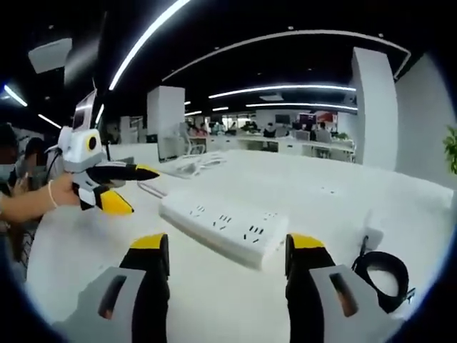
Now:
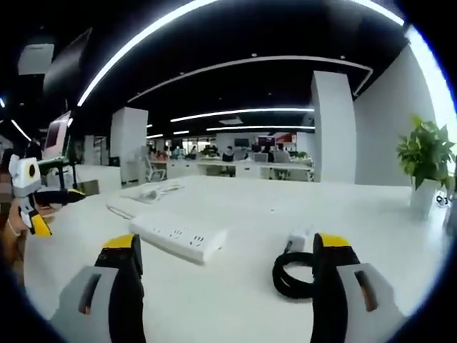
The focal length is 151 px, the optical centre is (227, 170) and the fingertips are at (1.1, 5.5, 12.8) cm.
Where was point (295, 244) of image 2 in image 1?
[371, 239]
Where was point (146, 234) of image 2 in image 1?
[180, 218]
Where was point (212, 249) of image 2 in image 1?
[274, 245]
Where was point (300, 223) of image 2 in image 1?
[369, 212]
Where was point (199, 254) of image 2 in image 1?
[257, 254]
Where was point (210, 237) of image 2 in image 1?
[271, 229]
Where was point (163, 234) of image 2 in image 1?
[205, 220]
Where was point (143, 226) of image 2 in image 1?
[178, 209]
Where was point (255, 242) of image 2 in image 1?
[323, 234]
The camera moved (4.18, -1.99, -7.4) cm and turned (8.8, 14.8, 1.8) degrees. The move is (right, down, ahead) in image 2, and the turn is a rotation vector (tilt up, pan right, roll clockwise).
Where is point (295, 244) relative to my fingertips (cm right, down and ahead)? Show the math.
Match in image 1: (371, 239)
Lens distortion: too large to triangulate
Depth by eye ≈ 21.0 cm
Right of the camera ≈ 11.2 cm
Down from the camera ≈ 12.2 cm
Offset = (right, down, depth) - fingertips = (11.2, 12.2, 21.0) - (1.1, 5.5, 12.8) = (10.1, 6.7, 8.2) cm
Would the fingertips close on that exact spot? no
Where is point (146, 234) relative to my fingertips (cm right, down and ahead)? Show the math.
Match in image 1: (180, 218)
Lens distortion: too large to triangulate
Depth by eye ≈ 23.9 cm
Right of the camera ≈ -15.6 cm
Down from the camera ≈ 12.2 cm
Offset = (right, down, depth) - fingertips = (-15.6, 12.2, 23.9) - (1.1, 5.5, 12.8) = (-16.7, 6.7, 11.1) cm
Would the fingertips close on that exact spot? no
